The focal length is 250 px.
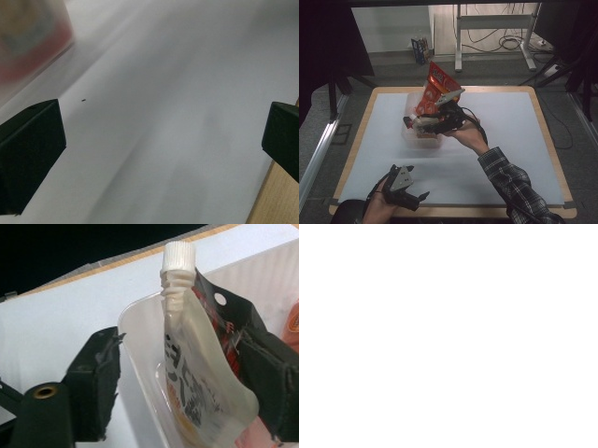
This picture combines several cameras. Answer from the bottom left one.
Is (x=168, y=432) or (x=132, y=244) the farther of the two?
(x=132, y=244)

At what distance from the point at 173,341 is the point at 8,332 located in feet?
1.010

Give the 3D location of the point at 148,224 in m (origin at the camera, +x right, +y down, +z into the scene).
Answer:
(-0.001, -0.461, 1.024)

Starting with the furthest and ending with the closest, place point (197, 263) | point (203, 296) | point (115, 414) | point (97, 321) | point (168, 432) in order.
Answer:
point (197, 263) > point (97, 321) > point (115, 414) > point (168, 432) > point (203, 296)

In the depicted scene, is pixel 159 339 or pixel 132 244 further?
pixel 132 244

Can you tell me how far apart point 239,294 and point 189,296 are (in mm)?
180

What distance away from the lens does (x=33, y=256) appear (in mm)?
822

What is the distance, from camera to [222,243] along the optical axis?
15.40 inches

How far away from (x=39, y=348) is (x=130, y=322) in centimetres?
16.4

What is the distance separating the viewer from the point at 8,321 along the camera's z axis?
14.14 inches

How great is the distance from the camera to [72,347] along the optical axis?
0.312 metres

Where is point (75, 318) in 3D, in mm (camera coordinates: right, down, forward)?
(-99, -23, 340)

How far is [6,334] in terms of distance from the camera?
344mm

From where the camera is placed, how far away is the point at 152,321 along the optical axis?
8.98 inches

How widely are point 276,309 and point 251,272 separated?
79 mm

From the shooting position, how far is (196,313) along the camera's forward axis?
8.6cm

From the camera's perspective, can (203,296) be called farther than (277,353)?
Yes

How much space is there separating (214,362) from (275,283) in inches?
8.86

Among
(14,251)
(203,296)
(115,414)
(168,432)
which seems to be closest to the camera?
(203,296)

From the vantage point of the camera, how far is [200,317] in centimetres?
8.5

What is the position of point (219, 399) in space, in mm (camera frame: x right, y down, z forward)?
(23, 21, 83)

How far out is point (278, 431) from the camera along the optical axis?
2.82 inches

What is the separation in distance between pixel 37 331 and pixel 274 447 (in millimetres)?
301
